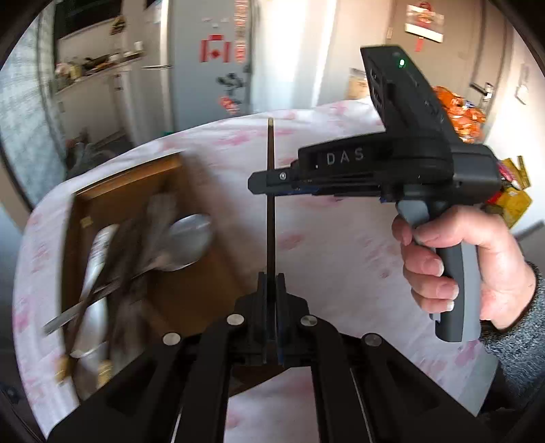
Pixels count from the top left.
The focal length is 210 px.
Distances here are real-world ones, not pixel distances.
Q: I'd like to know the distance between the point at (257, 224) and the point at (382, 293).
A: ~5.8 inches
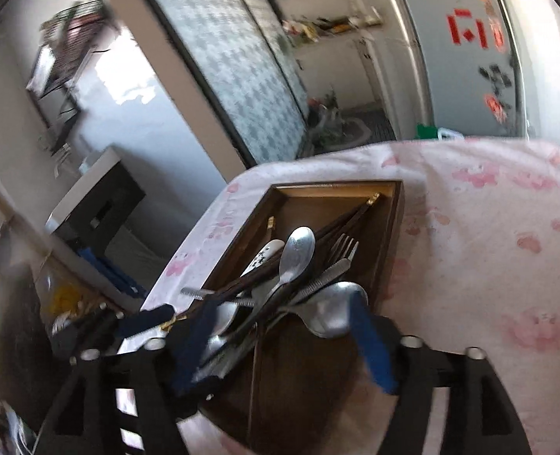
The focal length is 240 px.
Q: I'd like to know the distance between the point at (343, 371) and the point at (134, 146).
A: ~33.9 inches
